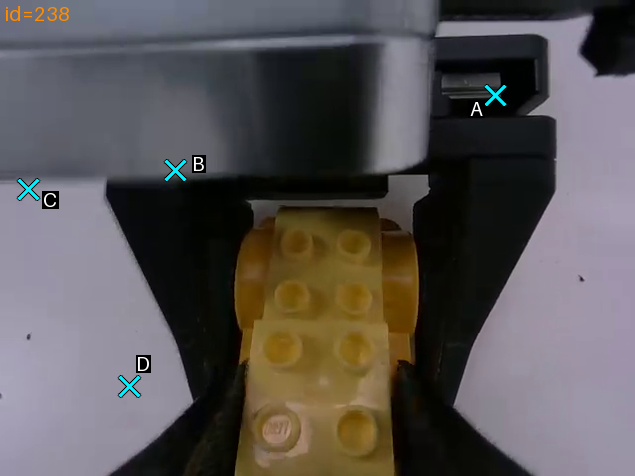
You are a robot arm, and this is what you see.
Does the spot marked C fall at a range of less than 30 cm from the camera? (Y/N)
Y

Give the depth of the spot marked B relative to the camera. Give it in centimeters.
The spot marked B sits 5.2 cm from the camera.

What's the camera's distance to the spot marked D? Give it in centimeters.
The distance from the camera to the spot marked D is 13.1 cm.

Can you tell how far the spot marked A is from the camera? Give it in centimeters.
The spot marked A sits 9.1 cm from the camera.

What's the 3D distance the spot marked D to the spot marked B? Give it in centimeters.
The actual distance between the spot marked D and the spot marked B is close to 10.8 cm.

